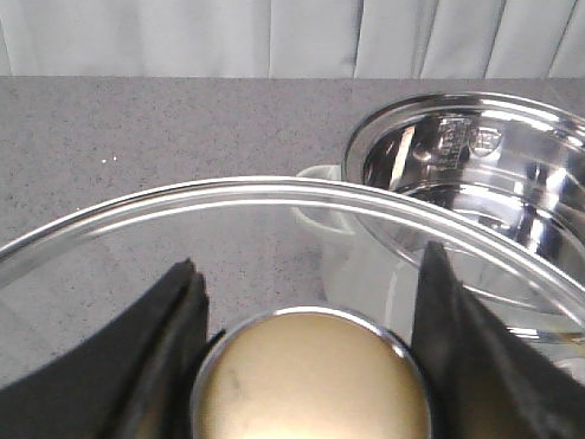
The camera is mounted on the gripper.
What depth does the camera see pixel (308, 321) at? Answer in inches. 4 in
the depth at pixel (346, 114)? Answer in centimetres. 71 cm
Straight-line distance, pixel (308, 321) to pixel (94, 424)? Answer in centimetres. 5 cm
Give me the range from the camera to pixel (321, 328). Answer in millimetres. 107 mm
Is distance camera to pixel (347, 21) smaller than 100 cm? yes
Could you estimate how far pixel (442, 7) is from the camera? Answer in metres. 0.72 m
